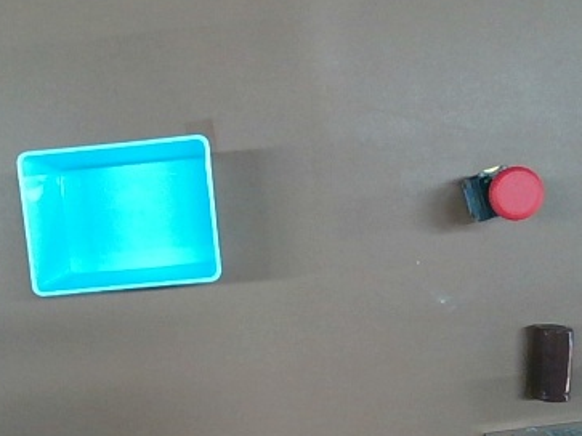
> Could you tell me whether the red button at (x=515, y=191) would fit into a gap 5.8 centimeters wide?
yes
